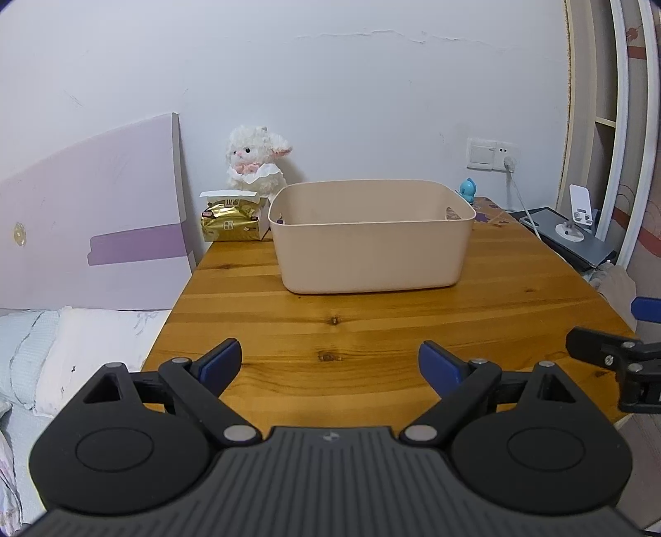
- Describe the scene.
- A wooden table stands against a pale wall, holding an open plastic bin, a fluffy white plush toy, a gold pack and a few items near a wall socket. Part of a bed is visible on the left, and black gripper parts with blue pads are in the foreground.
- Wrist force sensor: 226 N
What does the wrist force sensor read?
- 226 N
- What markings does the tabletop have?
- It has natural wood grain with a few dark knots.
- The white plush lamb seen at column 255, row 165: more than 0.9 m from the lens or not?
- no
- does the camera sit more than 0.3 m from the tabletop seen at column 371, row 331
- yes
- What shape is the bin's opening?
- Rectangular with rounded corners
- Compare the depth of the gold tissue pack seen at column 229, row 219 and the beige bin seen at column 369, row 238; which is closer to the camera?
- the beige bin
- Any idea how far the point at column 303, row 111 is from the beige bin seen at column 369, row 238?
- about 0.508 m
